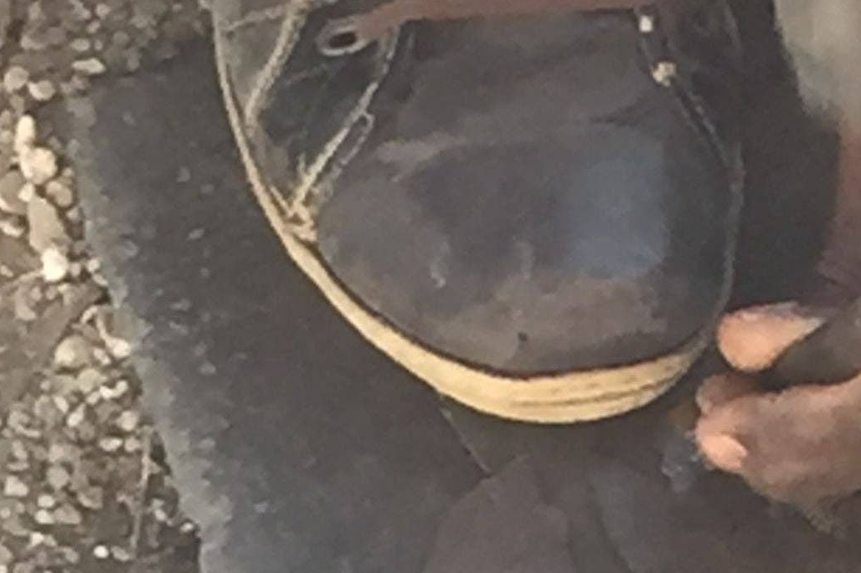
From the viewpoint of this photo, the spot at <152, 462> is 96.3 cm away.
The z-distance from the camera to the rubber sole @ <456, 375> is 91.6 cm.
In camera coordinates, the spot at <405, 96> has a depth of 92.4 cm.
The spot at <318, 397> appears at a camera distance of 96.4 cm.
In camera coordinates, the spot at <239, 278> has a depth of 98.7 cm.
